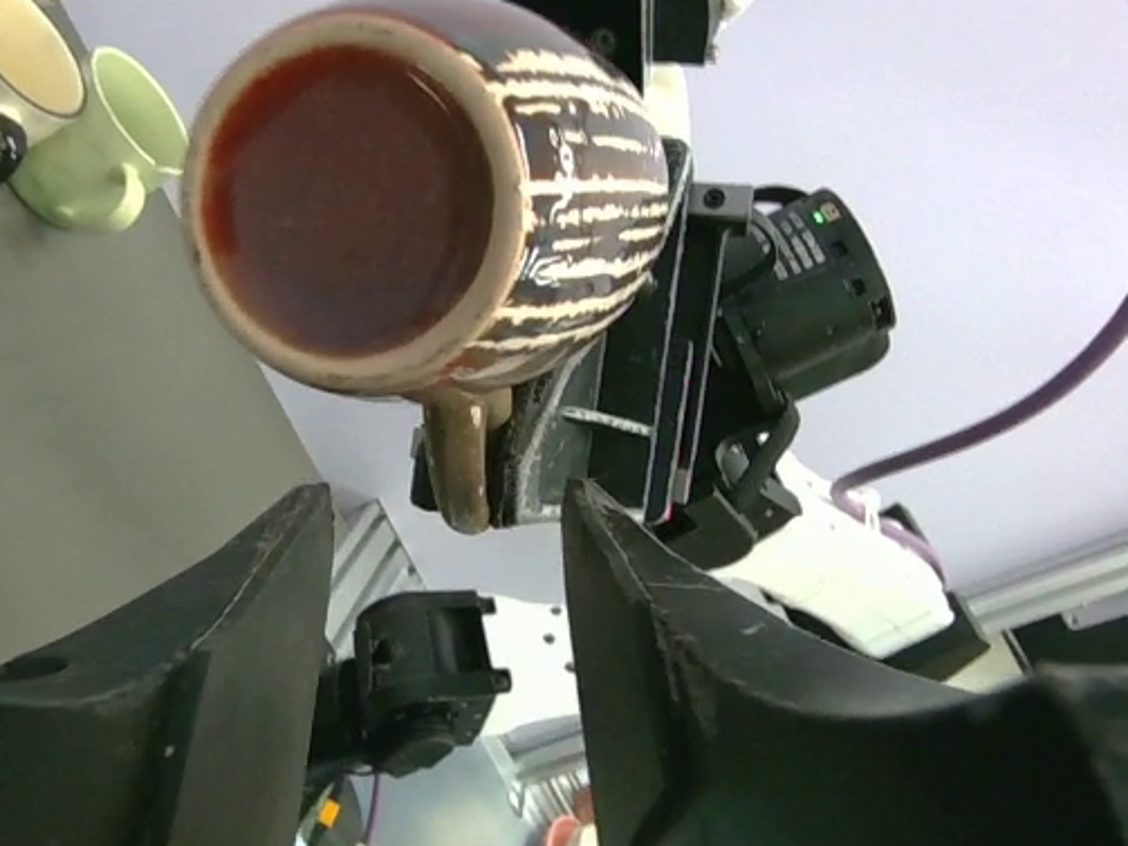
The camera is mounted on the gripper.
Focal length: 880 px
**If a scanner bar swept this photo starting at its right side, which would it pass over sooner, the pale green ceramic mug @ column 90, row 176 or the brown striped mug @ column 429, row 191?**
The brown striped mug.

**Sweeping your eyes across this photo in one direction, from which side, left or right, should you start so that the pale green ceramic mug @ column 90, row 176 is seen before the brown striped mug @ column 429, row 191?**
Left.

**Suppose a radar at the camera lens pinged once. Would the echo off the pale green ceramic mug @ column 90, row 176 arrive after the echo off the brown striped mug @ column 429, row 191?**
Yes.

